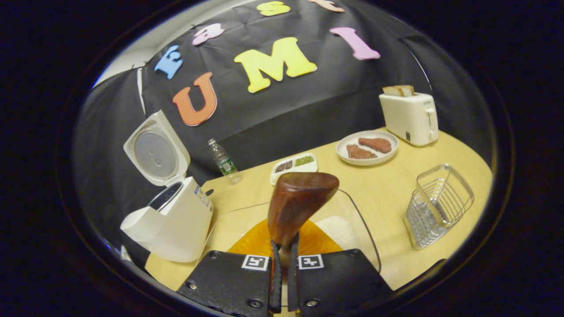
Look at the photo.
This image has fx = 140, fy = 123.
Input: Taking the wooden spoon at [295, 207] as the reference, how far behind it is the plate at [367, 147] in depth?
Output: 33.7 cm
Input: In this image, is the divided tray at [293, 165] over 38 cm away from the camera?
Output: yes
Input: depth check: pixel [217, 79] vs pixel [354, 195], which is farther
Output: pixel [217, 79]
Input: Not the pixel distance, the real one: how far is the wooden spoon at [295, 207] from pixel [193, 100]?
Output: 85.3 cm
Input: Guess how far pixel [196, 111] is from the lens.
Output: 64.0 cm
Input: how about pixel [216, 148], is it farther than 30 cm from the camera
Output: yes
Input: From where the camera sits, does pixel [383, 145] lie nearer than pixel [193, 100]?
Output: yes
